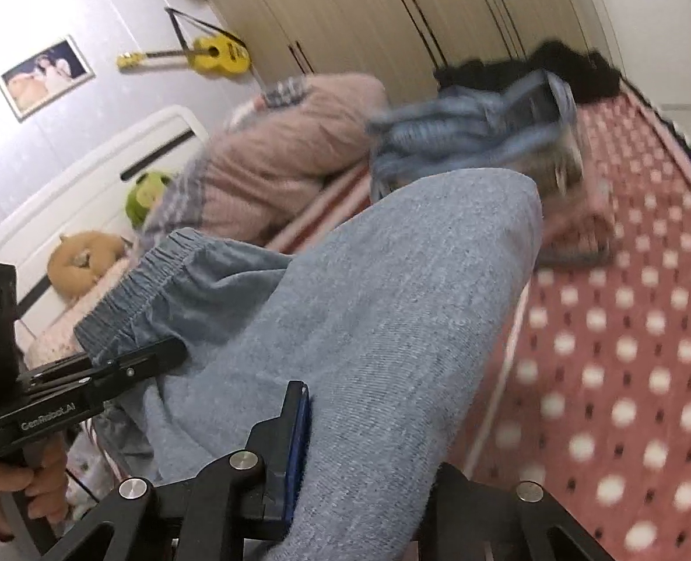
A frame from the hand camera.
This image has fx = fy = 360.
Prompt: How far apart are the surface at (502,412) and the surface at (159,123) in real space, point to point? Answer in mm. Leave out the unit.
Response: 2029

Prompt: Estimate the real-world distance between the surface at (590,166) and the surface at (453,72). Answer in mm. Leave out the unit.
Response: 939

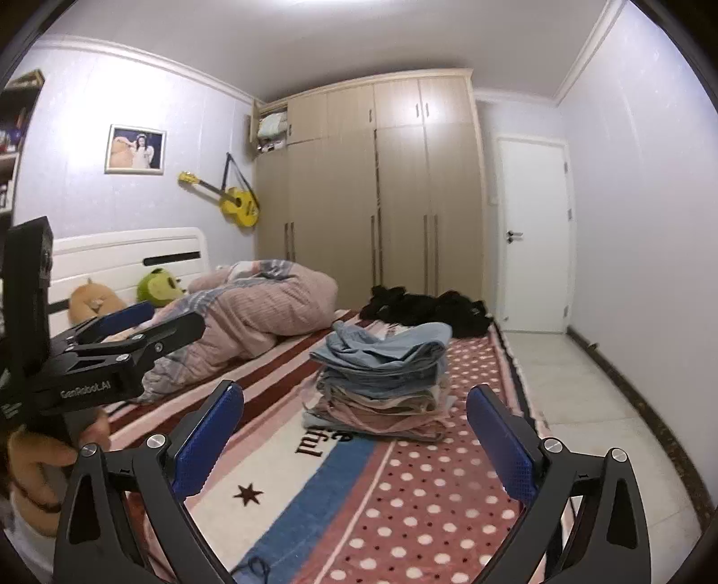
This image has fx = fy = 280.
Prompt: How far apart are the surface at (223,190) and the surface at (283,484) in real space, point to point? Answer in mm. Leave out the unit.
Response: 2419

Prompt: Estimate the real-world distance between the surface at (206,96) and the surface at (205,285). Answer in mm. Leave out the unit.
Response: 1949

